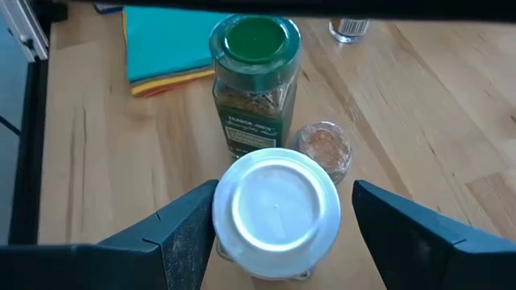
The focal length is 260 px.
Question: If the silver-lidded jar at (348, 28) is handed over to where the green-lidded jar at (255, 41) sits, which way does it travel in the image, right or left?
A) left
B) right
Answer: A) left

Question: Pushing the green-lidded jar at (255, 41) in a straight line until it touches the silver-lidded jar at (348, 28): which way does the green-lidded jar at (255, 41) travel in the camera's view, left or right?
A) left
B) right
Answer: B) right

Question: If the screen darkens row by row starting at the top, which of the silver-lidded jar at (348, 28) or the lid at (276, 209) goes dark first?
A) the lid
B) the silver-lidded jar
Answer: B) the silver-lidded jar

